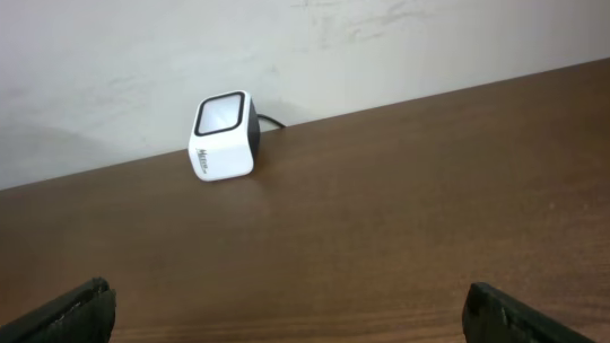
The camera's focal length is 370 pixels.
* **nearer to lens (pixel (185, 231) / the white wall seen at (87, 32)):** pixel (185, 231)
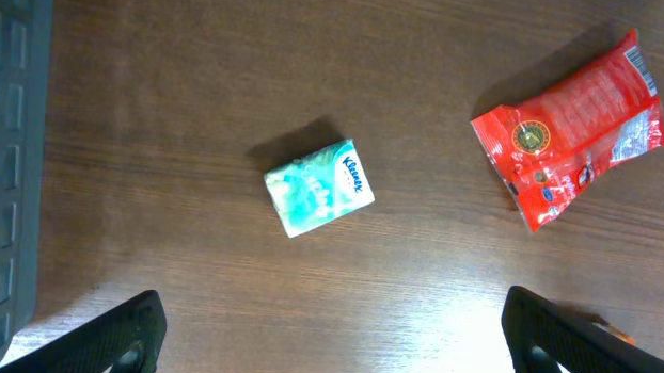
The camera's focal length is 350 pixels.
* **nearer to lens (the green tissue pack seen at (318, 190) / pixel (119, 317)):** pixel (119, 317)
